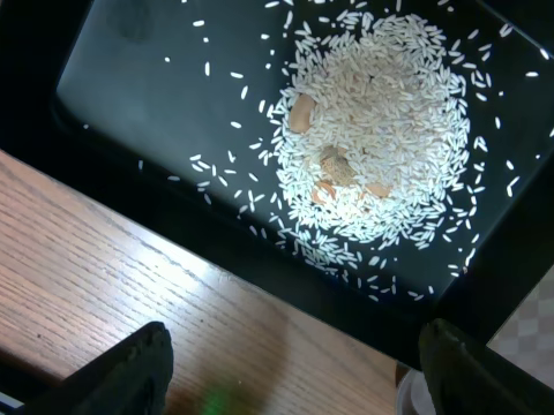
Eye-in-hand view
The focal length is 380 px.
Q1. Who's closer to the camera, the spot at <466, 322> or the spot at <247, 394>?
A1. spot at <466, 322>

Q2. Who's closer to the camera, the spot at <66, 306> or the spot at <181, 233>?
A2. spot at <181, 233>

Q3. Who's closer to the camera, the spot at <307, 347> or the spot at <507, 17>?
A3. spot at <507, 17>

